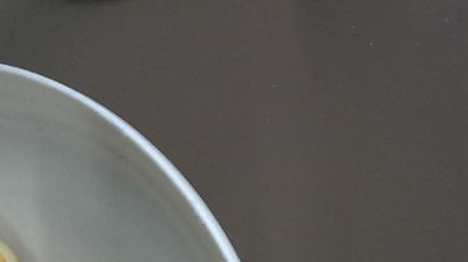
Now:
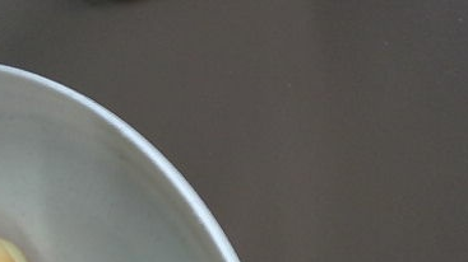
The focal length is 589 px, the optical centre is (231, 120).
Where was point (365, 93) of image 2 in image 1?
[348, 95]
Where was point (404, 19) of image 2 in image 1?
[389, 20]
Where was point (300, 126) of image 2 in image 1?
[282, 128]
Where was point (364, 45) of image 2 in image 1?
[348, 45]
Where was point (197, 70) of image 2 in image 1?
[178, 70]
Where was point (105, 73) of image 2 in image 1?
[85, 72]
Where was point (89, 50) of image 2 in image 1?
[69, 48]
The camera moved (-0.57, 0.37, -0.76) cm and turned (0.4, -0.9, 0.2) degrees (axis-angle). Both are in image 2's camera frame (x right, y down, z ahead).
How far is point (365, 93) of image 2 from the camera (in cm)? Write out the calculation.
In image 1: (348, 95)
Lens distortion: small
With the camera's turn undone = (348, 95) rotated by (-0.4, 0.9, -0.2) degrees = (358, 99)
Parallax in x = 358 - 365 = -7 px, too small to triangulate
Depth by eye ≈ 34.8 cm
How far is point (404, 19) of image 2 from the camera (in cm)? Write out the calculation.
In image 1: (389, 20)
Lens distortion: small
With the camera's turn undone = (389, 20) rotated by (-0.4, 0.9, -0.2) degrees = (398, 23)
Parallax in x = 398 - 404 = -6 px, too small to triangulate
Depth by eye ≈ 34.1 cm
